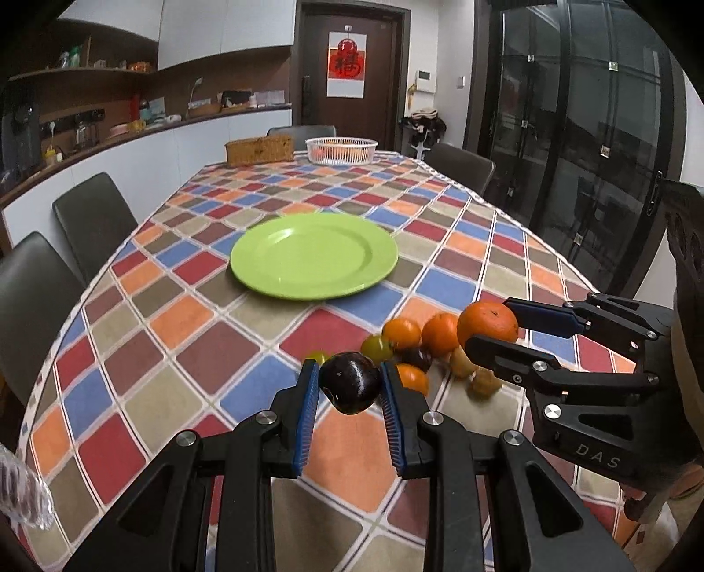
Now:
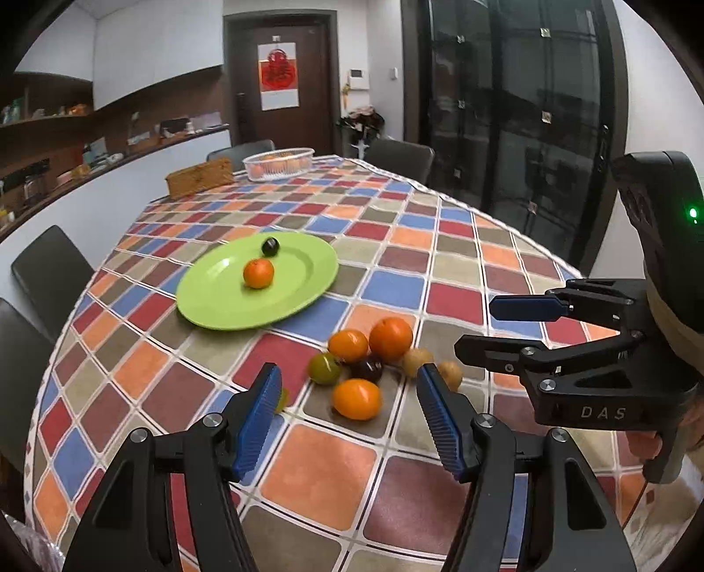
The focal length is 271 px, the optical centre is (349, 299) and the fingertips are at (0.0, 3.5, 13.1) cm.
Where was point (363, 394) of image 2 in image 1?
[413, 379]
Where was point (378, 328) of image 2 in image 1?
[433, 321]
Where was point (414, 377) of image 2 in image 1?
[459, 375]
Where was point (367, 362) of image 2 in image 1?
[419, 351]
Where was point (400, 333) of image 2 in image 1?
[454, 330]
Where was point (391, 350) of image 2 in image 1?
[444, 343]
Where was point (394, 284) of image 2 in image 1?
[448, 285]
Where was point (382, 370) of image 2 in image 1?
[431, 362]
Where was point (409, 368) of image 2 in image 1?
[456, 366]
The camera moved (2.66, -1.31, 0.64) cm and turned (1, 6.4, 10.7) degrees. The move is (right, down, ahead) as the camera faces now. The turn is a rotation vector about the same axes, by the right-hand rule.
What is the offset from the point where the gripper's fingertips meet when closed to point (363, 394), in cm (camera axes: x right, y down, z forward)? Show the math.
In image 1: (413, 379)
Lens distortion: too large to triangulate
Estimated depth ≈ 18.7 cm
Right of the camera ≈ 1.0 cm
Down from the camera ≈ 6.9 cm
Offset = (right, down, depth) - fingertips = (1.0, 6.9, 18.7) - (0.0, 3.5, 13.1) = (1.0, 3.4, 5.6) cm
Would closing now pinch that exact spot? no
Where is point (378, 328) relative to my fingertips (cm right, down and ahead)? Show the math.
In image 1: (433, 321)
Lens distortion: too large to triangulate
Estimated depth ≈ 23.1 cm
Right of the camera = (x - centre x) × depth / focal length = (378 - 349) × 23.1 / 271 = 2.5 cm
Down from the camera = (y - centre y) × depth / focal length = (328 - 299) × 23.1 / 271 = 2.5 cm
Offset = (right, down, depth) - fingertips = (2.5, 2.5, 23.1) - (0.0, 3.5, 13.1) = (2.5, -1.0, 10.0) cm
Would closing now pinch that exact spot? no
